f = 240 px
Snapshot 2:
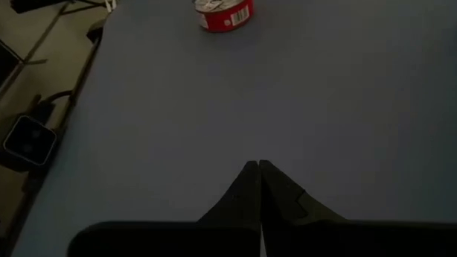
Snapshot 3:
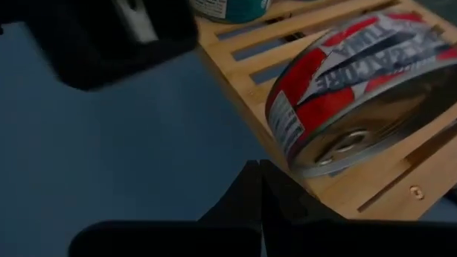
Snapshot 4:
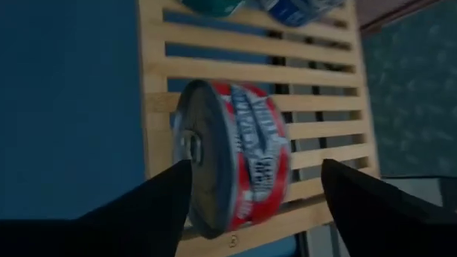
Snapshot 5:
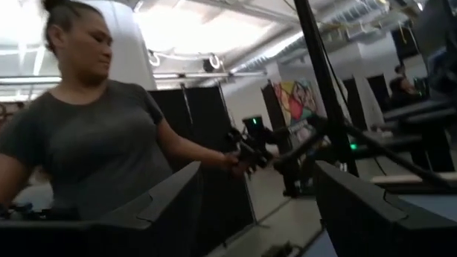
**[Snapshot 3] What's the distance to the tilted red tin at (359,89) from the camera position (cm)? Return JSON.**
{"result_cm": 9.2}

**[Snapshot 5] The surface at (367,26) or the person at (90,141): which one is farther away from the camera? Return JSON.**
{"result": "surface at (367,26)"}

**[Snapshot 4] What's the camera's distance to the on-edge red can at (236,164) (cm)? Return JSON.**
{"result_cm": 10.1}

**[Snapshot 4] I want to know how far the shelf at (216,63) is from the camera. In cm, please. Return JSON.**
{"result_cm": 19.5}

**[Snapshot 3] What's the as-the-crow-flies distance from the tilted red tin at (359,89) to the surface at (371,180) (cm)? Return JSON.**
{"result_cm": 8.3}

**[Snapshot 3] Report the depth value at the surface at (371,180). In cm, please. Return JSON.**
{"result_cm": 14.8}

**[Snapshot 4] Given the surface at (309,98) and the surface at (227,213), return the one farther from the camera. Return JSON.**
{"result": "surface at (309,98)"}

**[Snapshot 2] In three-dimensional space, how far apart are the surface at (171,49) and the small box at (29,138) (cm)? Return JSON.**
{"result_cm": 20.0}

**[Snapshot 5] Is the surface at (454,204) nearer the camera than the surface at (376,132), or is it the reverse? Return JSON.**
{"result": "surface at (454,204)"}

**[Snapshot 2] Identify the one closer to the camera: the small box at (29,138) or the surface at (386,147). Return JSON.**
{"result": "surface at (386,147)"}

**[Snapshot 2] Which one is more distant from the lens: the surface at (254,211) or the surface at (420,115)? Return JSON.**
{"result": "surface at (420,115)"}

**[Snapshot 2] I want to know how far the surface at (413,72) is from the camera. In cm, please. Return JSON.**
{"result_cm": 23.5}

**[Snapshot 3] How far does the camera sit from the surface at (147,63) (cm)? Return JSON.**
{"result_cm": 8.3}

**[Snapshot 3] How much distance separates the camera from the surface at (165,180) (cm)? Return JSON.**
{"result_cm": 31.1}

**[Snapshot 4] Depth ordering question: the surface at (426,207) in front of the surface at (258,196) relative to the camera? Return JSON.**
{"result": true}

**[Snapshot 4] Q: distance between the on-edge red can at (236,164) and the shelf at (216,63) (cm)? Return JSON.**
{"result_cm": 11.6}

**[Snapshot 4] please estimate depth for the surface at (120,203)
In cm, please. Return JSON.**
{"result_cm": 6.6}

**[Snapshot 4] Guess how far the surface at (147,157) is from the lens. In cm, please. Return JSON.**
{"result_cm": 16.8}

